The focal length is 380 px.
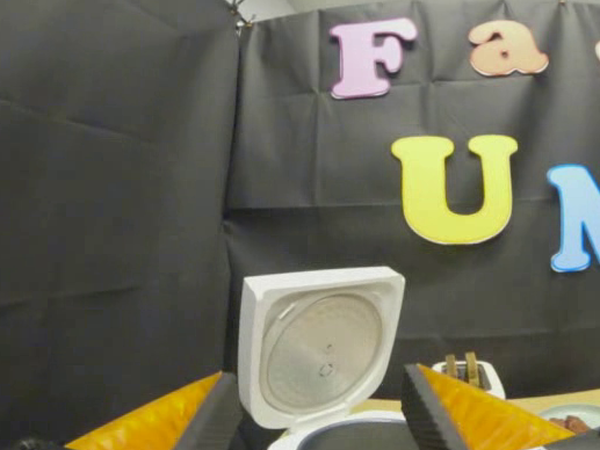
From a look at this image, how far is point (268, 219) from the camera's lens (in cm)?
113.0

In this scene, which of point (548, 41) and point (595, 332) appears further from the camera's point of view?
point (548, 41)

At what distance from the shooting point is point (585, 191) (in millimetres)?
785

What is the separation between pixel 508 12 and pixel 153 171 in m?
1.302

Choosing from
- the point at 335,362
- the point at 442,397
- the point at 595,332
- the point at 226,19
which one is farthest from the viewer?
the point at 226,19

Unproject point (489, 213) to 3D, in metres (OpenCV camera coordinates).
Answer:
(0.497, -0.030, 0.883)

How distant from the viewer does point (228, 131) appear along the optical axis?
50.11 inches

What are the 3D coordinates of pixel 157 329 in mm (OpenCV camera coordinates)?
(-375, 315, 887)

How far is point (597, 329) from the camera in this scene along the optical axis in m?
0.721

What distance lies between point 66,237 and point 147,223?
255mm

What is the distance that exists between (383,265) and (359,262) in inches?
2.69

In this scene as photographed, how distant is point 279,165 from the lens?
3.792ft

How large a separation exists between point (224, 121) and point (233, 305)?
72.6 cm

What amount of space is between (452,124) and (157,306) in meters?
0.995

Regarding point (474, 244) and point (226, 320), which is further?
point (226, 320)

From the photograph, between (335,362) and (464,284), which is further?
(464,284)

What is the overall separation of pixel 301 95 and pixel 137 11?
0.629 metres

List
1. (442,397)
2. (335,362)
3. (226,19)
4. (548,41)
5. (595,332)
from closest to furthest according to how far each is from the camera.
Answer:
(442,397) → (335,362) → (595,332) → (548,41) → (226,19)

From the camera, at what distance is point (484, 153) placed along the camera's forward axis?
90.9 cm

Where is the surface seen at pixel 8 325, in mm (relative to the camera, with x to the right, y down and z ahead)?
(-546, 219, 511)

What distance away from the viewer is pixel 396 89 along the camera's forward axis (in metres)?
1.054

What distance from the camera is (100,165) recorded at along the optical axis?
758 millimetres

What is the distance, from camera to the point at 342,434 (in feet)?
1.543
